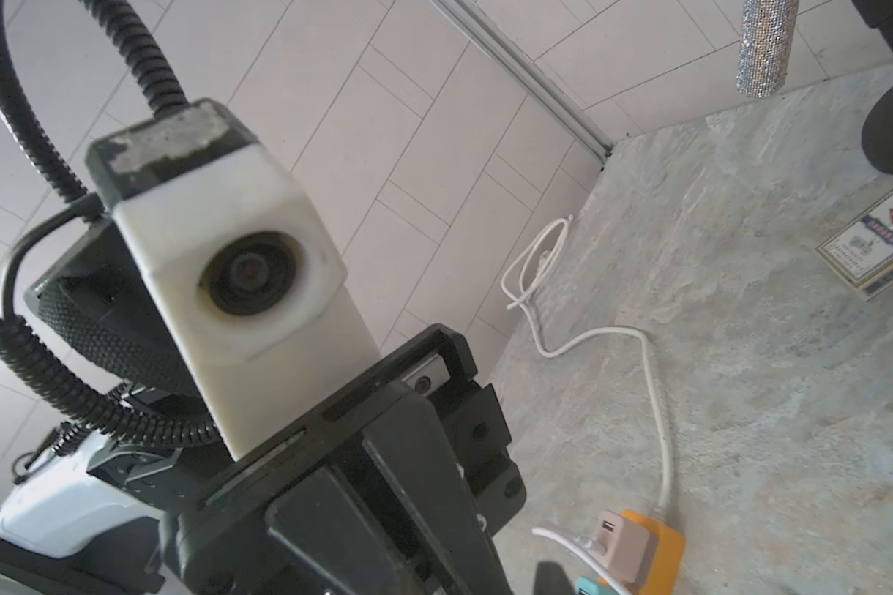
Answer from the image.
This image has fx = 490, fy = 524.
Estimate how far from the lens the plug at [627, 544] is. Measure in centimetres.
38.9 centimeters.
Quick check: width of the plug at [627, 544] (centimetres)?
5.1 centimeters.
